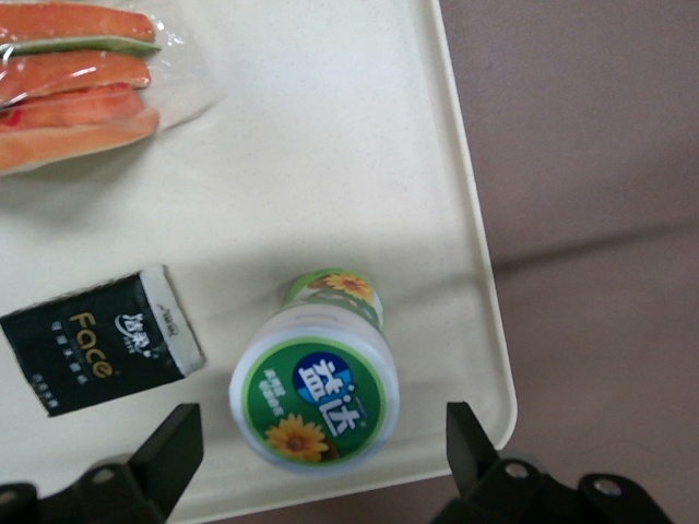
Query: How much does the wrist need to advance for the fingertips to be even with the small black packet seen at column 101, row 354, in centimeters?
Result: 3.5 centimeters
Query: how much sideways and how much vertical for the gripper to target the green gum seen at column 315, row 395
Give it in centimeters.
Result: 0.2 centimeters to the left, then 1.5 centimeters up
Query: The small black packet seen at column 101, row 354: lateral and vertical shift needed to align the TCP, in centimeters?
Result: 10.5 centimeters to the left, then 0.7 centimeters up
